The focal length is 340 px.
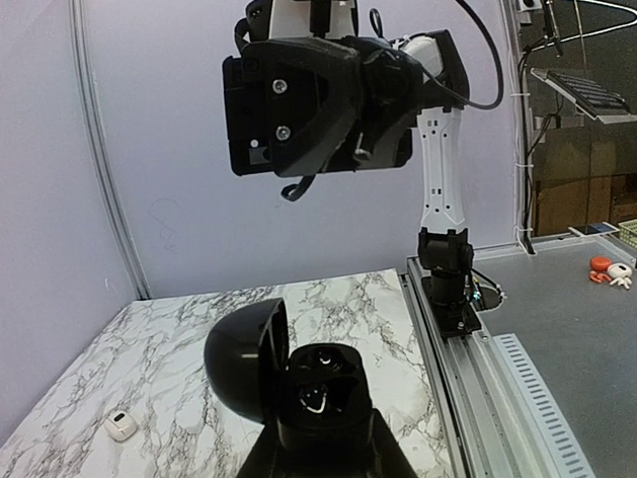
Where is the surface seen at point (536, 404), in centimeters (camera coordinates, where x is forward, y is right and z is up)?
(32.7, 26.8, -20.2)

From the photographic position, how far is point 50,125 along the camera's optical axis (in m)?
0.597

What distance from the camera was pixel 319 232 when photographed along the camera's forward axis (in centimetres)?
79.7

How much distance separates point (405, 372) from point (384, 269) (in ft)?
1.282

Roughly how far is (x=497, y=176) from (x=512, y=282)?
249 mm

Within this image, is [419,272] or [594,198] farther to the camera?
[594,198]

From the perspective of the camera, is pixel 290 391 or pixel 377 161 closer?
pixel 290 391

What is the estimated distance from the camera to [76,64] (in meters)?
0.663

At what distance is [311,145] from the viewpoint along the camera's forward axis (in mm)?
125

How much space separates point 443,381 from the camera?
0.412 meters

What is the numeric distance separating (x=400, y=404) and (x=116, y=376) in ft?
1.642

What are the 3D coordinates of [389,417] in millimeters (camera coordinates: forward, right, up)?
(371, 86, -217)

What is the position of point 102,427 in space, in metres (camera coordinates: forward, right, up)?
(0.401, -0.336, -0.290)

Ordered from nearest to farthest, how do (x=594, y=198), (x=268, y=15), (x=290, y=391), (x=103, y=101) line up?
(x=290, y=391) < (x=268, y=15) < (x=103, y=101) < (x=594, y=198)

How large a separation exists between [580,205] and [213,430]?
2.966 meters

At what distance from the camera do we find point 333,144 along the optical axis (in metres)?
0.117

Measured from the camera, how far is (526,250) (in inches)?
27.69

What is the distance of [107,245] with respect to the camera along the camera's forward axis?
0.788 meters

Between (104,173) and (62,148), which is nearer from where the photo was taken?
(62,148)

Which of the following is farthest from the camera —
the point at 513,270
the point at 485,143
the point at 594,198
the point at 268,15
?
the point at 594,198

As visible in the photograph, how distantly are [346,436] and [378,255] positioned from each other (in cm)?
75.2

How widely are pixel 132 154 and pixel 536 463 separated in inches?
38.65

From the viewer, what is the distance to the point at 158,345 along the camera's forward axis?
0.612 m
